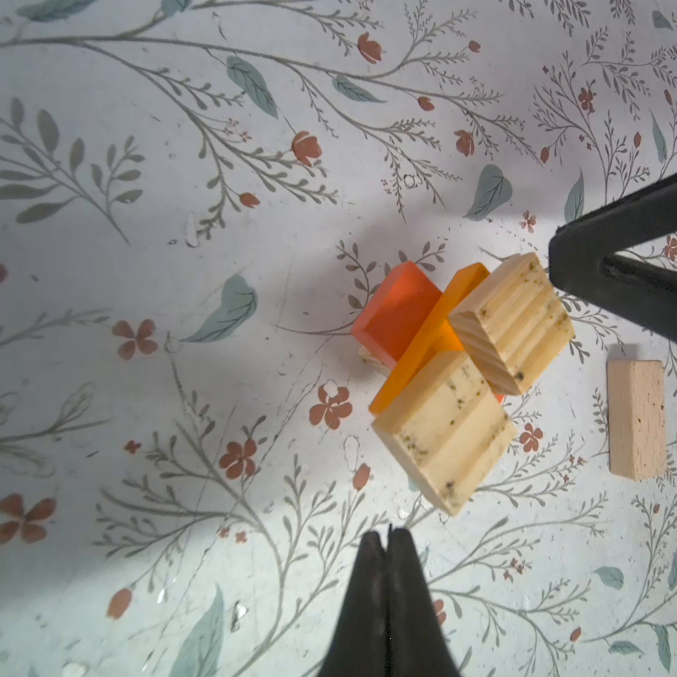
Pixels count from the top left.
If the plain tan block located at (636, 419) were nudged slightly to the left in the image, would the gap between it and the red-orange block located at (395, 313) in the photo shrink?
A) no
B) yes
B)
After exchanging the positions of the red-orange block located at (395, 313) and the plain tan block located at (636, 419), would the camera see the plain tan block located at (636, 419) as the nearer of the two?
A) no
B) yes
B)
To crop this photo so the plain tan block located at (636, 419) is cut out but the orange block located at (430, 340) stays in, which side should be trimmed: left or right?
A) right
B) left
A)
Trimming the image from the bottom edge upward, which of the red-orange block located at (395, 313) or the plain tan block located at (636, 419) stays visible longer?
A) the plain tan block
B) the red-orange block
B)
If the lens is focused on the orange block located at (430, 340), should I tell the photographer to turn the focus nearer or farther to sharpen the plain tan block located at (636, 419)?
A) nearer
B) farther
B)
